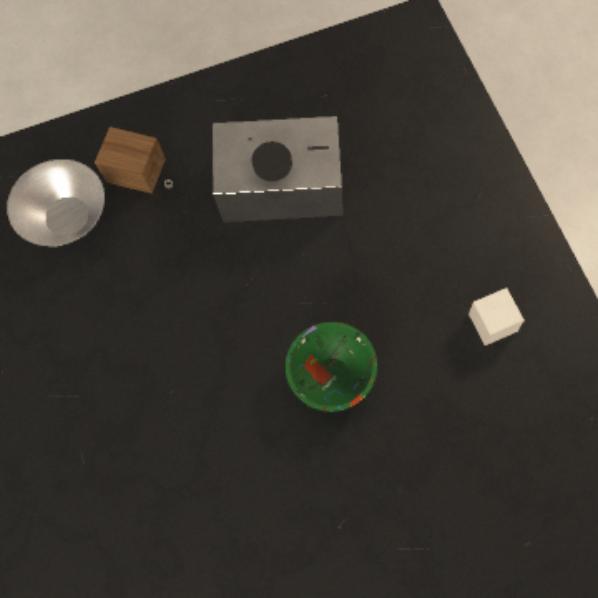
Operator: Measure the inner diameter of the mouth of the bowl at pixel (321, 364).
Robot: 92 mm
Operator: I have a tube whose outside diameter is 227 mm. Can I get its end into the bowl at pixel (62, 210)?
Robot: no
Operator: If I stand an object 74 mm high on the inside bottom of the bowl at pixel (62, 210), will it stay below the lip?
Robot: no
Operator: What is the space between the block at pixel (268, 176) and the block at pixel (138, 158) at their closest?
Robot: 72 mm
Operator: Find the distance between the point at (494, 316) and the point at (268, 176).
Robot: 302 mm
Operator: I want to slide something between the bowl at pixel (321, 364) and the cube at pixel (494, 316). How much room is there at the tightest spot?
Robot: 126 mm
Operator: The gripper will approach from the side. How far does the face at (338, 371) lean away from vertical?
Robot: 89 deg
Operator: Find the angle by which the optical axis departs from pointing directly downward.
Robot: 20 deg
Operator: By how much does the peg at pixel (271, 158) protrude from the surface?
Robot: 11 mm
